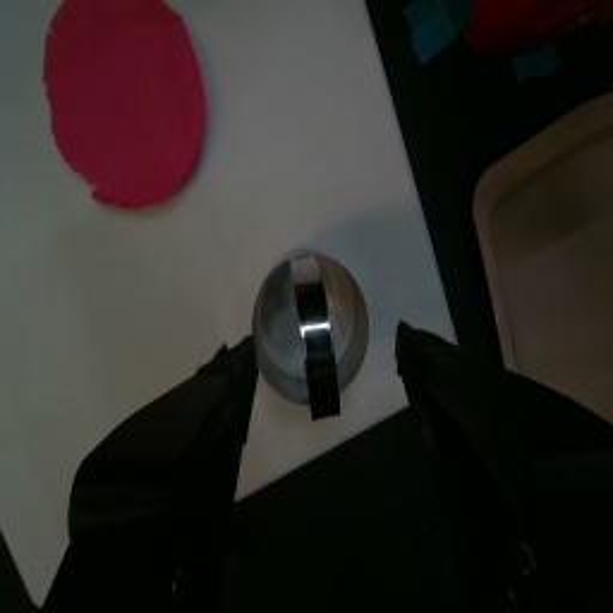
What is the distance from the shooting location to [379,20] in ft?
0.659

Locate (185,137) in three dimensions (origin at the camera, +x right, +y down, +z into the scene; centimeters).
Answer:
(-6.3, -6.6, 19.4)

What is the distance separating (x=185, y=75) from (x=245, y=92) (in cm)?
3.1

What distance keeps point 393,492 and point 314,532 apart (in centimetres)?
5.2

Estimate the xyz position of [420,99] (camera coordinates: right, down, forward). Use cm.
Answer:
(6.3, -8.6, 20.7)

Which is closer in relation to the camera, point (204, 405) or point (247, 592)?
point (204, 405)

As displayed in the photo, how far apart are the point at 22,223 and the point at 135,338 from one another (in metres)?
0.072

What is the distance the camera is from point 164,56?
0.624 feet

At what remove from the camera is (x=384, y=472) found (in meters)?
0.229

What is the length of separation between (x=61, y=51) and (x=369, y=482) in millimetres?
245

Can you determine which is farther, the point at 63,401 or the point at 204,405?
the point at 63,401

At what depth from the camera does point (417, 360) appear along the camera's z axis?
12.3 centimetres

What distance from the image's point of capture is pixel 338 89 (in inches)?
7.99

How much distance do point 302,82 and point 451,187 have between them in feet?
0.310

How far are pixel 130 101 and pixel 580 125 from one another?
0.782 ft

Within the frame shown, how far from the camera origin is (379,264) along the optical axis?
21.4 centimetres

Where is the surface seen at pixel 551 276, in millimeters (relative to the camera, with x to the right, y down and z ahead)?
(148, -14, 224)

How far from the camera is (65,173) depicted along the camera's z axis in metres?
0.195

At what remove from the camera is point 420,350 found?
120 mm

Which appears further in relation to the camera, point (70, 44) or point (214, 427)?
point (70, 44)

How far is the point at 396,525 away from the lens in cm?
23.4
